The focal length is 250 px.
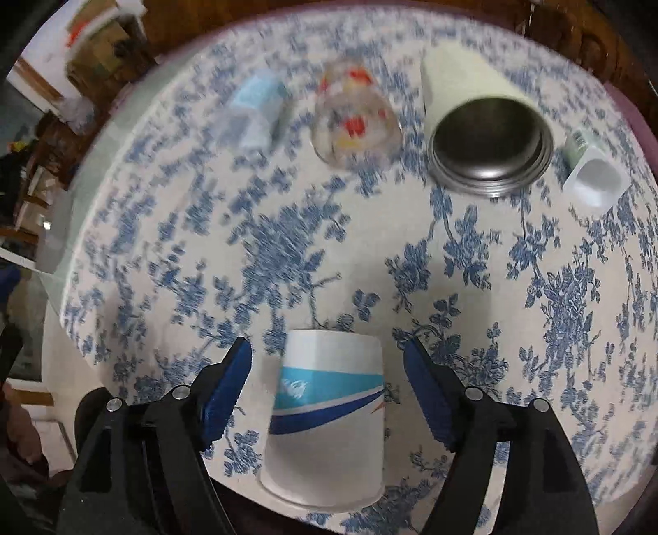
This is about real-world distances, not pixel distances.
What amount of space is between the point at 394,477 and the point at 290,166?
0.847ft

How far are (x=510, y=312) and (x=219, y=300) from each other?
0.22m

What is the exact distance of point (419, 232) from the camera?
0.549ft

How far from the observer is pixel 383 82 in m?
0.22

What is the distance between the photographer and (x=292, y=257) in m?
0.18

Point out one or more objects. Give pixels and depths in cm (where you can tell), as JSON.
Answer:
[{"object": "cream steel-lined tumbler", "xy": [485, 136], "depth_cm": 14.5}, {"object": "frosted plastic cup", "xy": [255, 111], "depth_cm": 18.1}, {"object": "blue-flowered tablecloth", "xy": [473, 263], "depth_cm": 15.4}, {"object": "small white bottle", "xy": [592, 181]}]

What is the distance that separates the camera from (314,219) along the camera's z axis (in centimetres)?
18.7

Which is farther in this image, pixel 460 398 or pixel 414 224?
pixel 414 224

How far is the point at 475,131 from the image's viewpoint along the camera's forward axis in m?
0.14

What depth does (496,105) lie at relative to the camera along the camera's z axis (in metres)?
0.12

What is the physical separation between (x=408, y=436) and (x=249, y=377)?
0.385 feet

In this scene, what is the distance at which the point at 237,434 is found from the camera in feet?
0.52

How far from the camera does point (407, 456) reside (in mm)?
131

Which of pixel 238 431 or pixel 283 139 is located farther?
pixel 283 139

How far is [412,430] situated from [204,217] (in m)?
0.24

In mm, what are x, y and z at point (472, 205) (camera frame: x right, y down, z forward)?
(109, -54, 163)

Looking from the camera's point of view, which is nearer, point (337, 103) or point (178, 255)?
point (337, 103)

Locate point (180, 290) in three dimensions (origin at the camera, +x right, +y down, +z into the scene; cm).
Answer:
(-13.0, 1.1, 19.8)
